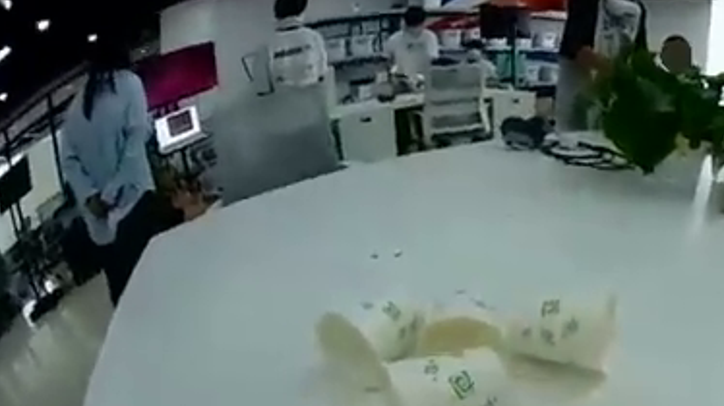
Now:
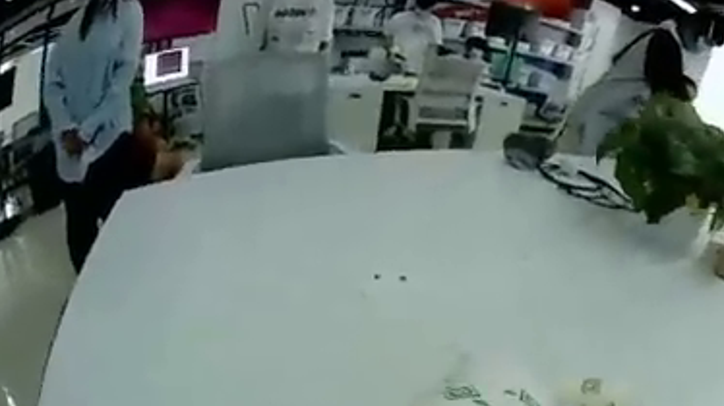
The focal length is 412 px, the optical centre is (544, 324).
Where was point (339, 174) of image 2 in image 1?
[346, 186]
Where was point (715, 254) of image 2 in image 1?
[719, 193]
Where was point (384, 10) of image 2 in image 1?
[380, 35]
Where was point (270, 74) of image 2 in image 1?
[272, 112]
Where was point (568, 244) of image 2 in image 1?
[564, 206]
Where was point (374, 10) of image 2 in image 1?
[370, 37]
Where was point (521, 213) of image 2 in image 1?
[519, 187]
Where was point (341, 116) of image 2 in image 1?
[357, 141]
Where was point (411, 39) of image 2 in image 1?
[408, 57]
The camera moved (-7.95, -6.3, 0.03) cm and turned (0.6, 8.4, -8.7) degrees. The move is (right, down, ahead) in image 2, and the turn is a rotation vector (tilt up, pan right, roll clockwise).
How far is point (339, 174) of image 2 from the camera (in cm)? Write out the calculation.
In image 1: (346, 186)
Lens distortion: too large to triangulate
Estimated depth ~ 75.0 cm
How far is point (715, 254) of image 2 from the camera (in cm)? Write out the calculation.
In image 1: (719, 193)
Lens distortion: too large to triangulate
Estimated depth ~ 81.4 cm
